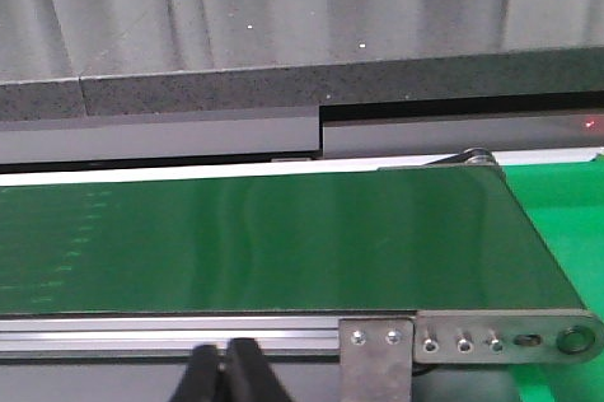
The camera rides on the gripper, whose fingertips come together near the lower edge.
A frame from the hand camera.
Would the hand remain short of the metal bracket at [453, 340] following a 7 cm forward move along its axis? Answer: Yes.
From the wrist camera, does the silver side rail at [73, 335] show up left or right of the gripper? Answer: Left.
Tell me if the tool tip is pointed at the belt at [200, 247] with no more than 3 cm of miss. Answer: No.
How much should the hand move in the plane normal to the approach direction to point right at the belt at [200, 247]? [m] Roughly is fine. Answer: 0.01 m to the left / 0.07 m down.
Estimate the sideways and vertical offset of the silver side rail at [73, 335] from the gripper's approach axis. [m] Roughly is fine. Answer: 0.08 m to the left / 0.09 m down.
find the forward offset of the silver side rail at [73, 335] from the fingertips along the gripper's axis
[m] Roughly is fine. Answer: 0.17 m.
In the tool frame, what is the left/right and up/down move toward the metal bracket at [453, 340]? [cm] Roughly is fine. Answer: 10 cm to the right / 8 cm down.
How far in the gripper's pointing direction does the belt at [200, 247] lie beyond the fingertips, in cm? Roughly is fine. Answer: 22 cm.
